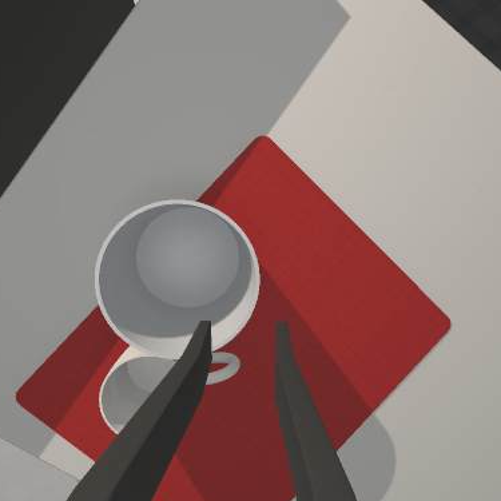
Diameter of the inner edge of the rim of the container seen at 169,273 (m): 0.107 meters
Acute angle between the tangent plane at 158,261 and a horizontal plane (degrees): 0°
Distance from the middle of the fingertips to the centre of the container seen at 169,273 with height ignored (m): 0.035 meters
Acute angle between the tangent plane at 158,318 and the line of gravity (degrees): 2°
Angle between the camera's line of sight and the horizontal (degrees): 82°
